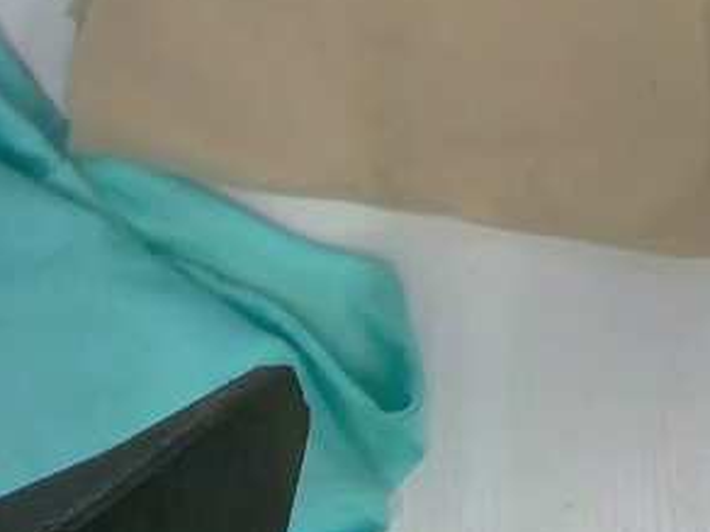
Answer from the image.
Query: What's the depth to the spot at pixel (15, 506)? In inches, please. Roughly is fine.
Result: 4 in
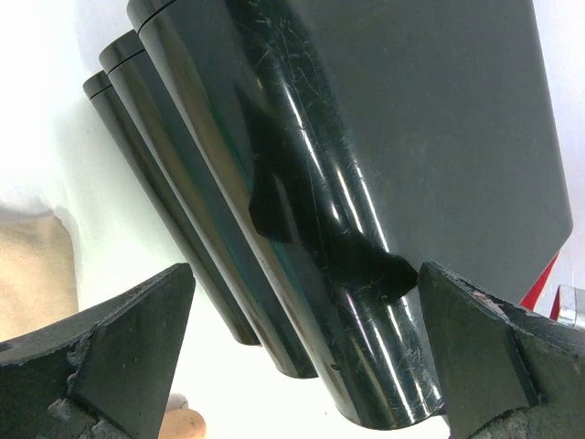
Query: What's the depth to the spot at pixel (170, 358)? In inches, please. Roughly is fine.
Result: 5 in
